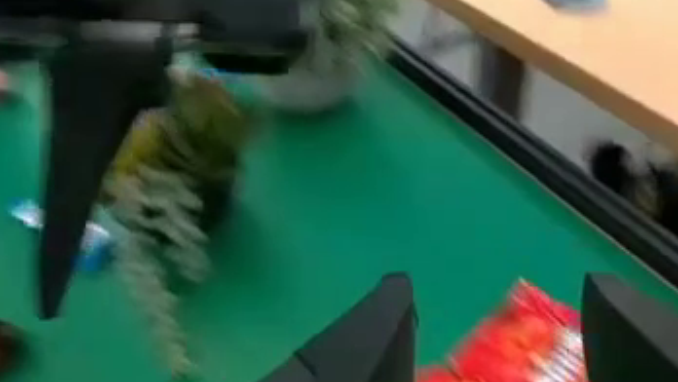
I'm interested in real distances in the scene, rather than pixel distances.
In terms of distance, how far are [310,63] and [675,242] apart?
1.016 ft

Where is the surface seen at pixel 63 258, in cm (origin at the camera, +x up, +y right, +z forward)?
(-1.9, -7.4, 18.7)

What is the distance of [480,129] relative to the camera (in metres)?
0.533

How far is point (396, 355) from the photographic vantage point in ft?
0.261

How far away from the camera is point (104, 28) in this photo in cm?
19.0

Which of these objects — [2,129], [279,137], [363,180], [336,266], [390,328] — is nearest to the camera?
[390,328]

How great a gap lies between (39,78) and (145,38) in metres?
0.533

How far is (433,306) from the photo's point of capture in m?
0.394

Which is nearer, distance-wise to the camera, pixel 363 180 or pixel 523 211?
pixel 523 211

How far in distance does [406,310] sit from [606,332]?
0.109 ft

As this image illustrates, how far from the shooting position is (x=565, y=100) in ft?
2.012

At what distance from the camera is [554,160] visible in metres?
0.473

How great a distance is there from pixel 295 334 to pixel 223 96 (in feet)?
0.516

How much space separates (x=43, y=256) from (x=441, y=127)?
1.302 feet

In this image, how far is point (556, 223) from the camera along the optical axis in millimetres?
436

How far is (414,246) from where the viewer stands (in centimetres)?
43.6

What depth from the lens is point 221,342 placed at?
39.2 cm

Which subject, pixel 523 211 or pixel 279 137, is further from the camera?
pixel 279 137

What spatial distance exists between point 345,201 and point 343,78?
0.408ft

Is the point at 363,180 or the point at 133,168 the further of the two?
the point at 363,180

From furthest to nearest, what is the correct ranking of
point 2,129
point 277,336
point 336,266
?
point 2,129
point 336,266
point 277,336

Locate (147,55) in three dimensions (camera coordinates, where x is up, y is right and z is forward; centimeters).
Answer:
(3.6, -5.0, 17.7)

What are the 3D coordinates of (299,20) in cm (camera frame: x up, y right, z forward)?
(4.8, -1.0, 18.1)
